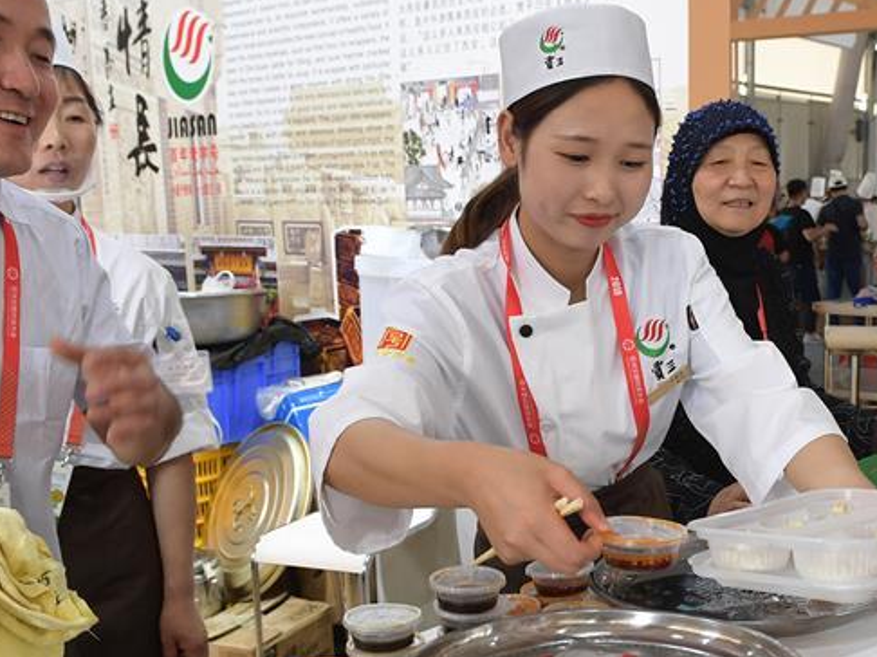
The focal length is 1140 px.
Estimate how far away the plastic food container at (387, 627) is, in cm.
127.5
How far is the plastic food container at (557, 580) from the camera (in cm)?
147.0
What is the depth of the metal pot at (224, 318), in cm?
380.3
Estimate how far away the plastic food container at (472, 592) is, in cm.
135.0
